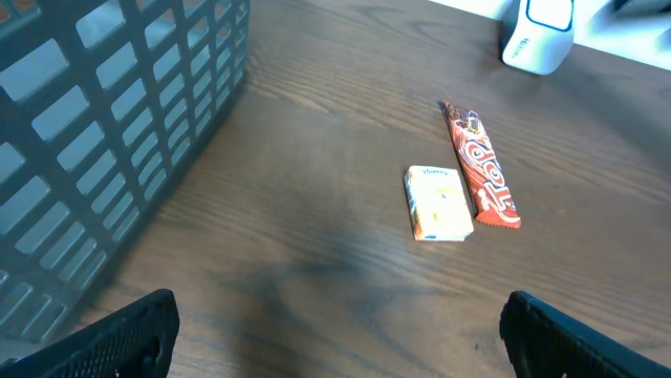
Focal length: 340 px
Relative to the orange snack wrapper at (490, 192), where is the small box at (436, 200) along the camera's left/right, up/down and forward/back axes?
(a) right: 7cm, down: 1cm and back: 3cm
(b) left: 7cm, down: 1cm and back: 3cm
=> b
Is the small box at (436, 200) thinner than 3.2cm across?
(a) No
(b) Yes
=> a
